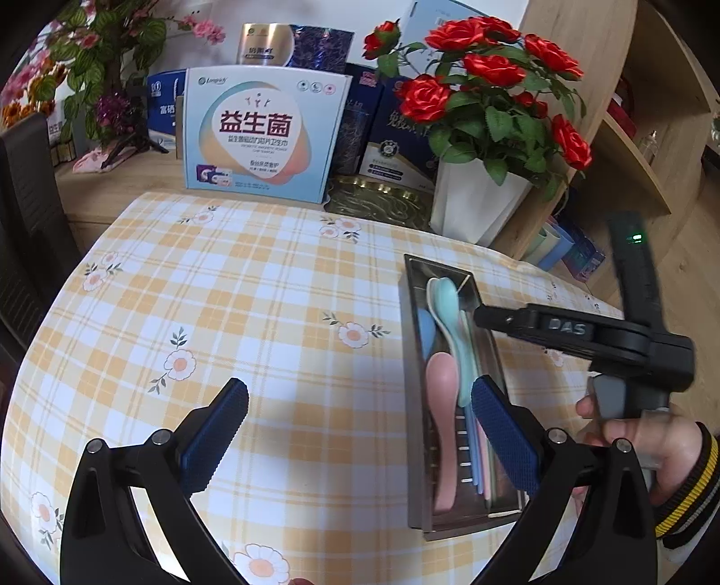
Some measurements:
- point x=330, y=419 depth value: 0.21 meters
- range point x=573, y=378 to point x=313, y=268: 0.41 meters
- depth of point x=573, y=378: 0.32 meters
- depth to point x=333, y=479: 0.18 meters
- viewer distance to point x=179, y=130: 0.46 meters
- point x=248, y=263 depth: 0.30 meters
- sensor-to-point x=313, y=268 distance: 0.32 meters
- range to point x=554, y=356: 0.34 meters
